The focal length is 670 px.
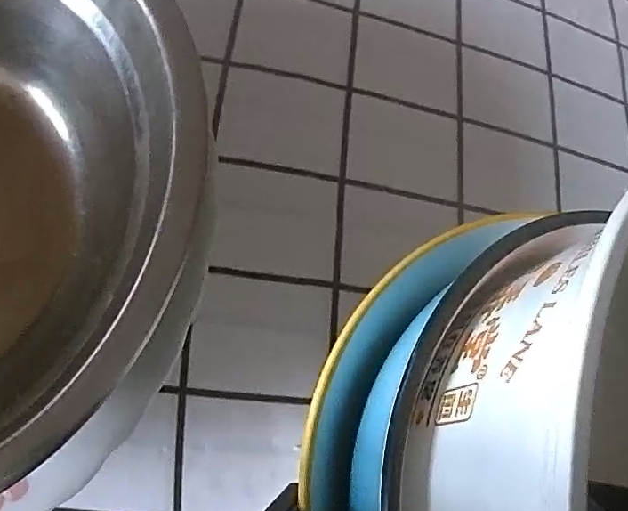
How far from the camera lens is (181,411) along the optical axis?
0.200 metres

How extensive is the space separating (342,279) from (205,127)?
0.086 meters

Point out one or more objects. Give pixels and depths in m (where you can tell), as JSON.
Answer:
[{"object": "checked tablecloth", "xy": [431, 19], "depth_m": 0.277}, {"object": "blue plate", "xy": [374, 428]}]

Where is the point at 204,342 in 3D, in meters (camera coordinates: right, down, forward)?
(-0.035, 0.027, 0.209)

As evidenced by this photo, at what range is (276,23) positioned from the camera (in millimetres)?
251

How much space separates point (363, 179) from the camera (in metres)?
0.243

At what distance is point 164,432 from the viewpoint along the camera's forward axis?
7.74 inches

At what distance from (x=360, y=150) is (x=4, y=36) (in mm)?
136

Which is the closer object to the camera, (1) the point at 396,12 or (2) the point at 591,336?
(2) the point at 591,336

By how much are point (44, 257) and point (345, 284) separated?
0.334 feet

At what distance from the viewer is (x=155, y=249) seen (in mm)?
151

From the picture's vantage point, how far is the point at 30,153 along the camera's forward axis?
0.197 meters

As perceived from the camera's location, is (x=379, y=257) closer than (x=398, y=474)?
No

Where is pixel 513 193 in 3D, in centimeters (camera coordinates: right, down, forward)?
(8.1, -2.6, 26.2)

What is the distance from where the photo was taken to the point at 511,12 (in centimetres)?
29.4

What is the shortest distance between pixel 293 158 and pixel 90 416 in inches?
5.10

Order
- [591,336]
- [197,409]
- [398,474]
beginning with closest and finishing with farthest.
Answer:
[591,336]
[398,474]
[197,409]

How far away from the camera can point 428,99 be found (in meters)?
0.262
